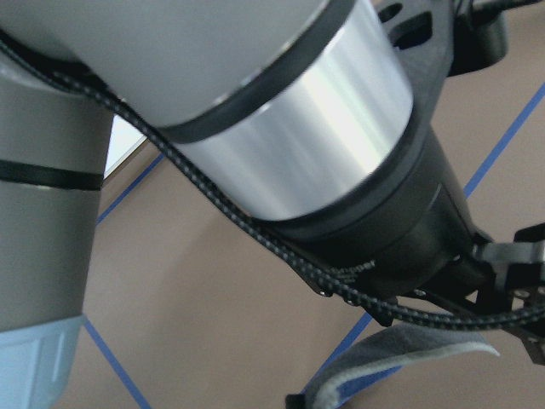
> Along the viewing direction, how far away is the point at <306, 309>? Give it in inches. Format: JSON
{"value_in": 18.3}
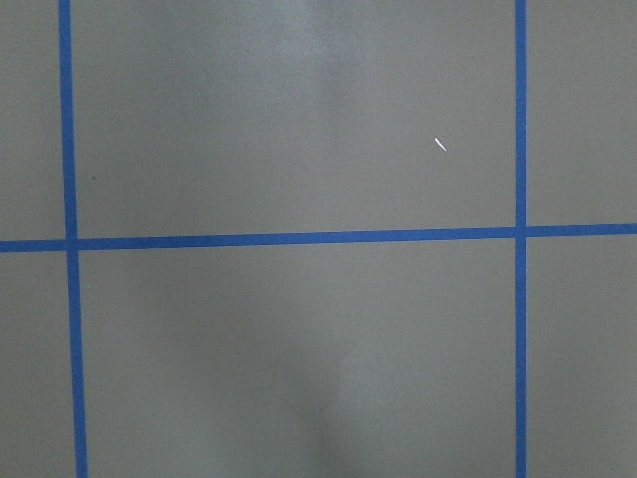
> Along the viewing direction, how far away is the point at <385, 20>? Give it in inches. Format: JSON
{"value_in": 16.0}
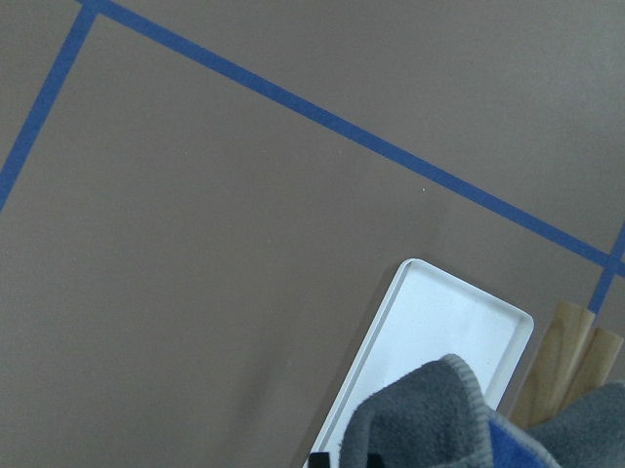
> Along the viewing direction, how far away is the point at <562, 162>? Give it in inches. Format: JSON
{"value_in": 13.0}
